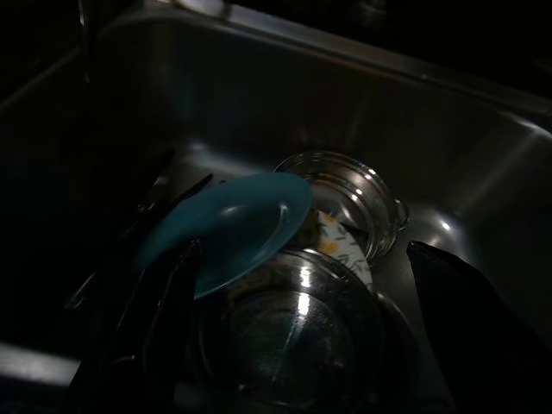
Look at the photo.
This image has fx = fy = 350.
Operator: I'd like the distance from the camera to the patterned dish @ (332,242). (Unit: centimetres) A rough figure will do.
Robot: 39 cm
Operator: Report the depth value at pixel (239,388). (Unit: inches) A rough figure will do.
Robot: 12 in
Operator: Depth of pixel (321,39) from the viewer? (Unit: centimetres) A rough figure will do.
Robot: 40 cm
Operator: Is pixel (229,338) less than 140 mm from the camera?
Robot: no
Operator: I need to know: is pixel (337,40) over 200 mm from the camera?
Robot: yes
